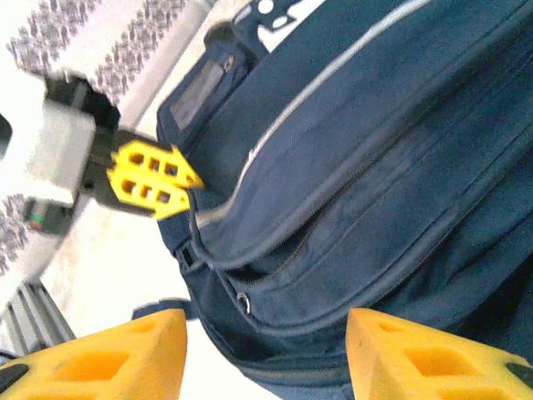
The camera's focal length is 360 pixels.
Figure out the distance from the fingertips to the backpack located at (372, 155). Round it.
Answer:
about 4 inches
